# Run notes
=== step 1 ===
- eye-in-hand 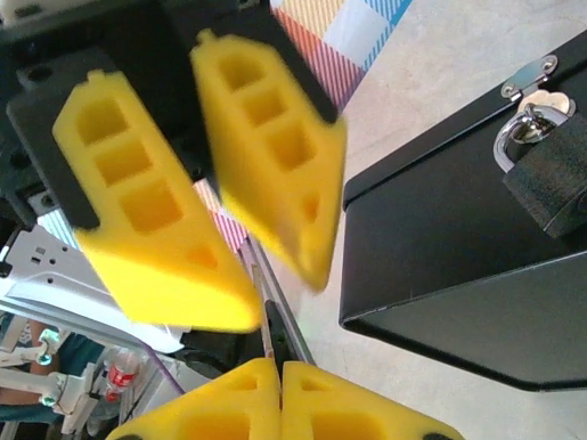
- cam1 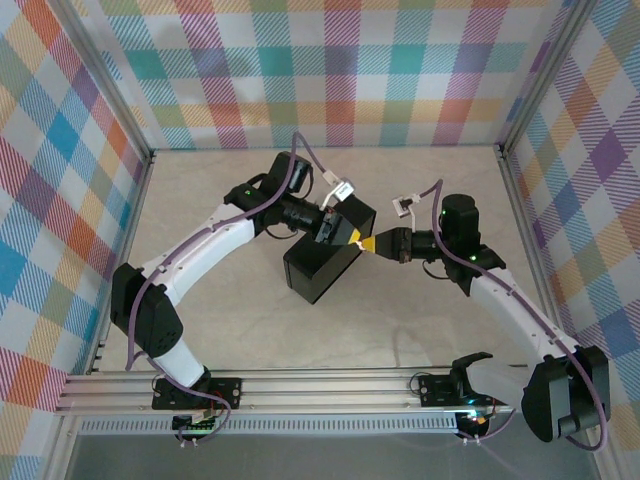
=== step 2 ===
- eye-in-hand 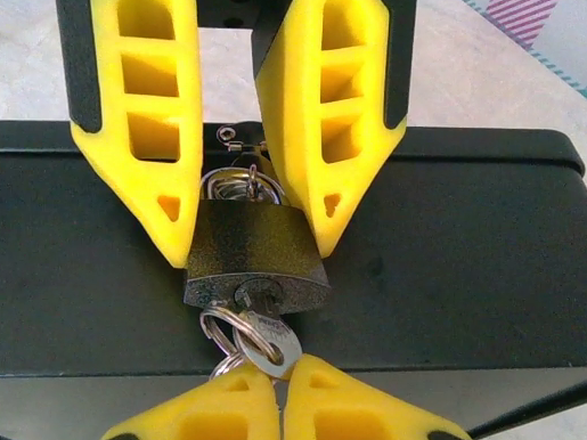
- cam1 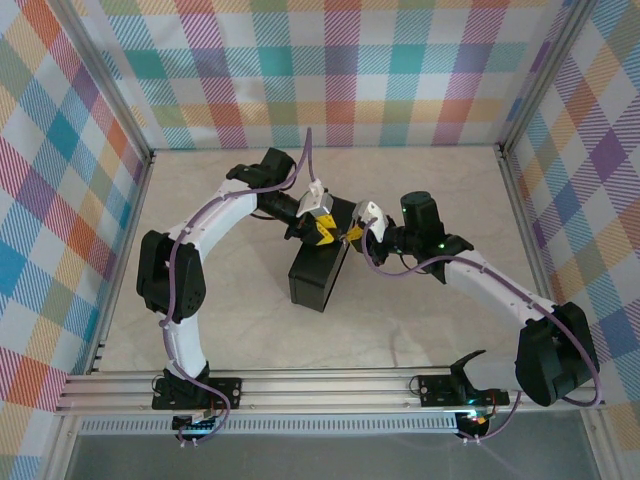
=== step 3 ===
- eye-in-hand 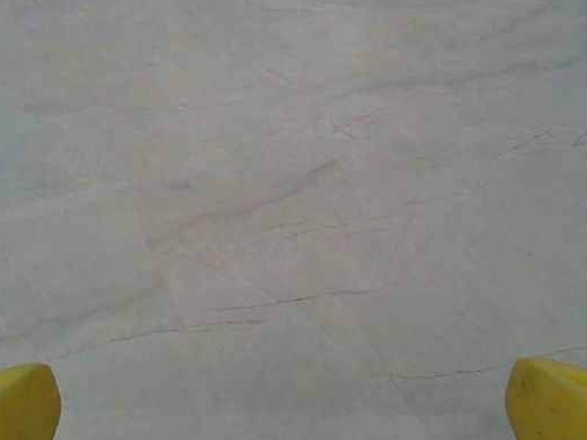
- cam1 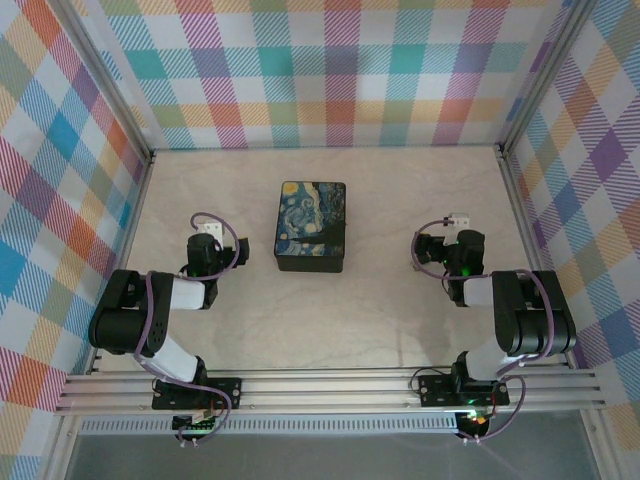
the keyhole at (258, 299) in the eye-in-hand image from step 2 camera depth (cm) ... 9.8
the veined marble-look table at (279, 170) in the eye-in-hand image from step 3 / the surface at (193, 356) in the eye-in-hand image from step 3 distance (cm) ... 9.6
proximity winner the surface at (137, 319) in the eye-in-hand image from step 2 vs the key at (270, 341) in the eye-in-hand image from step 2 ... key at (270, 341) in the eye-in-hand image from step 2
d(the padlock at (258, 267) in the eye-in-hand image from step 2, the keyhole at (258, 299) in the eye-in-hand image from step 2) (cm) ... 0.8
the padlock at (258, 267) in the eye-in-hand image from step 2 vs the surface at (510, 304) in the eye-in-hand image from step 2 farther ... surface at (510, 304) in the eye-in-hand image from step 2
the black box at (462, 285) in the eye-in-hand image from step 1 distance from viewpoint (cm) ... 17.3
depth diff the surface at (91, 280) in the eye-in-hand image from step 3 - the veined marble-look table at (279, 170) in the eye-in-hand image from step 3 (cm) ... -3.0
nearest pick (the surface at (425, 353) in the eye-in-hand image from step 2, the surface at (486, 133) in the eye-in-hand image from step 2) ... surface at (425, 353) in the eye-in-hand image from step 2
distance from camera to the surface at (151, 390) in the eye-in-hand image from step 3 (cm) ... 15.6
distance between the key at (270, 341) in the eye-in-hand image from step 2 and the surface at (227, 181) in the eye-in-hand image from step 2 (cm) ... 5.5
